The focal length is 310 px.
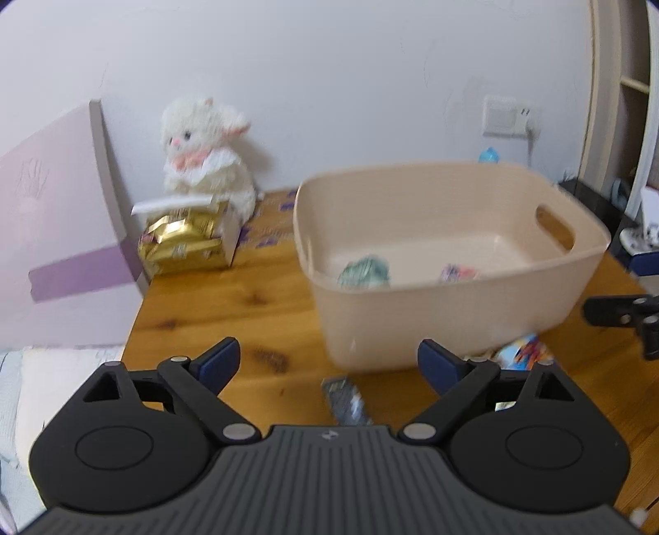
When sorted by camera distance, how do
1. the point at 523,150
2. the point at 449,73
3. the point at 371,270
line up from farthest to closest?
the point at 523,150, the point at 449,73, the point at 371,270

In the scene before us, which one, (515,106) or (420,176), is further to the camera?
(515,106)

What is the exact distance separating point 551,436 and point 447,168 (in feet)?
1.171

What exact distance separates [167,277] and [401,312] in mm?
359

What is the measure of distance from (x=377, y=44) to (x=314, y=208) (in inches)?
14.72

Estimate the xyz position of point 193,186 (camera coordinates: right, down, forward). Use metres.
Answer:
(-0.213, -0.125, 0.424)

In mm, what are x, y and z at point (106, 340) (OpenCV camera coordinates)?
(-567, 181, 601)

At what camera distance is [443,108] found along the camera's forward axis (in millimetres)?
546

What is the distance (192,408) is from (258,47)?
0.567 metres

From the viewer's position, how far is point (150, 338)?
0.320 metres

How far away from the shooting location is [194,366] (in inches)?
4.00

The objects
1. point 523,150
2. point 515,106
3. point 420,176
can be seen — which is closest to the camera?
point 420,176

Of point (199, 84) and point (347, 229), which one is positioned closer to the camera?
point (347, 229)

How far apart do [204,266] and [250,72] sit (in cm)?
35.3

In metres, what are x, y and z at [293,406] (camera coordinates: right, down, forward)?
(-0.035, 0.122, 0.250)

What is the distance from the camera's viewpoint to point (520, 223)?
14.32 inches

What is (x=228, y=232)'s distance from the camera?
16.81 inches

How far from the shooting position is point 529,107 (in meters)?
0.551

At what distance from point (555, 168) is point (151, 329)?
98.4 cm

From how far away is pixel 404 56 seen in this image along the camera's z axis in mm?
473

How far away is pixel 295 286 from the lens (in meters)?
0.375

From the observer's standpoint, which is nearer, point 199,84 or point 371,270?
point 371,270

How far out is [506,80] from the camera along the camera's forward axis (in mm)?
510
